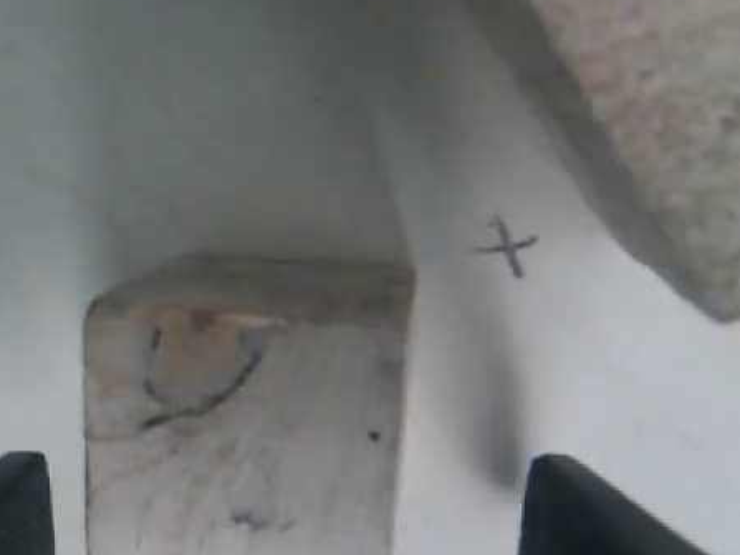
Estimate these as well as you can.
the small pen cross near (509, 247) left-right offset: Right by 3.5 centimetres
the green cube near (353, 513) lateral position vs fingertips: No green cube in this image
